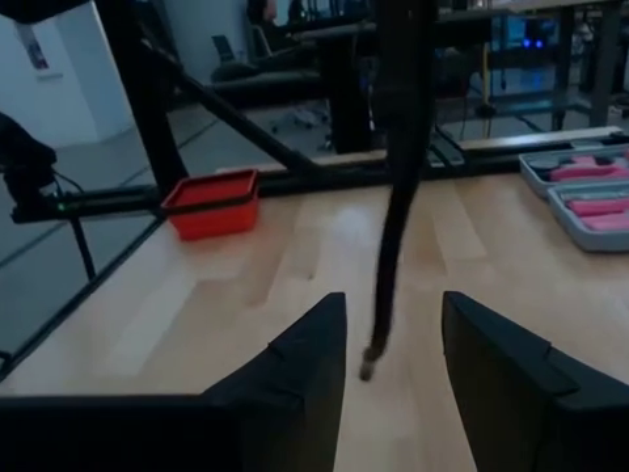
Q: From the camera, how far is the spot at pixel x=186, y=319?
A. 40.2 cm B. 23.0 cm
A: A
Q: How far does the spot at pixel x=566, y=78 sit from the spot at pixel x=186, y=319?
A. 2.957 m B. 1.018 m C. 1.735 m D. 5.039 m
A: A
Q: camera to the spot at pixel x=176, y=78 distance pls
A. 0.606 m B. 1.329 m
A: A
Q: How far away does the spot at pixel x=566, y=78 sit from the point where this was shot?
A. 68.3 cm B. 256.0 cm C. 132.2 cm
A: B
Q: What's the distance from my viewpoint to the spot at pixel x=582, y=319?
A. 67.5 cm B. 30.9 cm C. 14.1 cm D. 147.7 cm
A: B
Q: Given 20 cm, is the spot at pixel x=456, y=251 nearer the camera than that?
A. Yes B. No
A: B
